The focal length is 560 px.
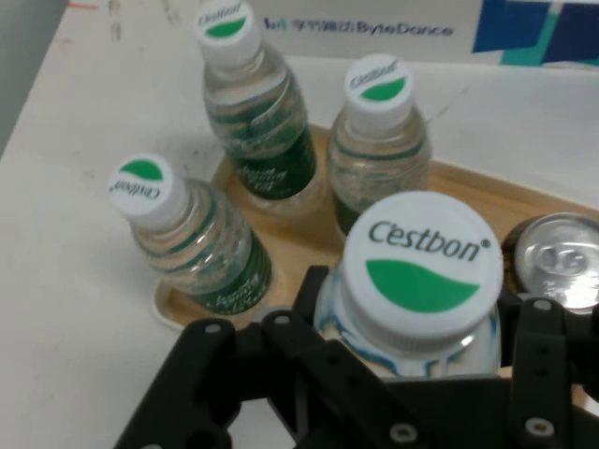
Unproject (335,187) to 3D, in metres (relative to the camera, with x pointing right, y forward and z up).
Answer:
(0.021, 0.327, 0.021)

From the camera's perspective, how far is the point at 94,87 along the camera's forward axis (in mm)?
514

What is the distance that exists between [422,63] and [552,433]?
426mm

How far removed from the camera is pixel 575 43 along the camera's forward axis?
0.433 m

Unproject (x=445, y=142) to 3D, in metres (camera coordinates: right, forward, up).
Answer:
(0.115, 0.452, 0.065)

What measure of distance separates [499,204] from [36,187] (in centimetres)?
37.6

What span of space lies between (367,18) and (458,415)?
0.387 metres

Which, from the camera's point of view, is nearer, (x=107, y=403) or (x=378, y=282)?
(x=378, y=282)

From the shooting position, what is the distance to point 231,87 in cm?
30.2

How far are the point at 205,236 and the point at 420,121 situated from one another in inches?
4.86

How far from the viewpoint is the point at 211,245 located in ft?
0.962

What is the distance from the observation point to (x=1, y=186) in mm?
486

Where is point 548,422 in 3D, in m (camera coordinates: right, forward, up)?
(0.042, 0.096, -0.033)

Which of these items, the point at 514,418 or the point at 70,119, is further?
the point at 70,119

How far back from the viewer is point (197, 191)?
28.4cm

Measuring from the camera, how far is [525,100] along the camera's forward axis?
0.457m

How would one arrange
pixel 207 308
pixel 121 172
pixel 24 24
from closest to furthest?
pixel 121 172
pixel 207 308
pixel 24 24

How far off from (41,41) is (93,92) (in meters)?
0.144

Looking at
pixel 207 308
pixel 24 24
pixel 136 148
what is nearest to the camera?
pixel 207 308

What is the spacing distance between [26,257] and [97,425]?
14.9 centimetres

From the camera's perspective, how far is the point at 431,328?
0.129 metres

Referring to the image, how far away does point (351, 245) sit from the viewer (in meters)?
0.143
